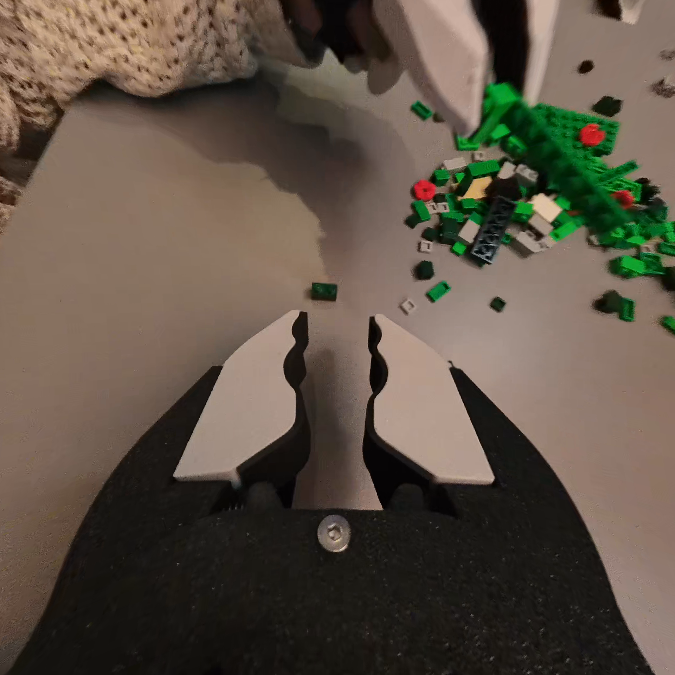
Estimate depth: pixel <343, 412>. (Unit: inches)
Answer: 6.7 inches or so.
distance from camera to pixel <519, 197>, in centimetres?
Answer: 20.3 centimetres.
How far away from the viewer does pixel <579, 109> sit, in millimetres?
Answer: Looks like 240 millimetres.
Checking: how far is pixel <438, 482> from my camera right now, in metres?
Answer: Somewhere near 0.062 metres.
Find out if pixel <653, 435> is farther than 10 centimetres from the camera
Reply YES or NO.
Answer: YES
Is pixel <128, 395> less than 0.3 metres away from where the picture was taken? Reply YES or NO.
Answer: YES
